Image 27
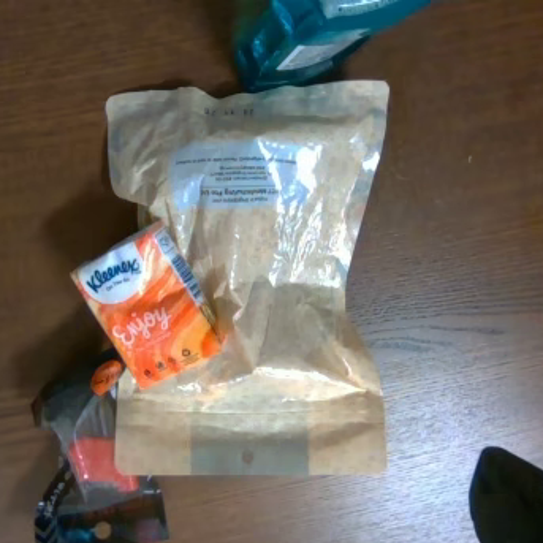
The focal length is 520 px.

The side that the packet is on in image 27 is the left.
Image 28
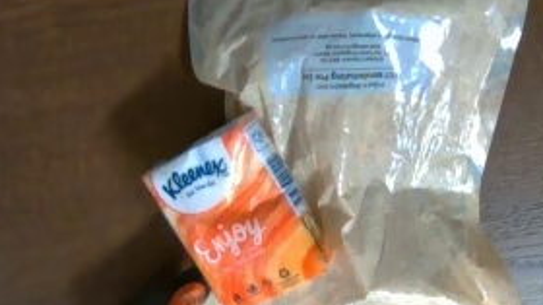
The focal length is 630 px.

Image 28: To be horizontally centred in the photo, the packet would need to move left.
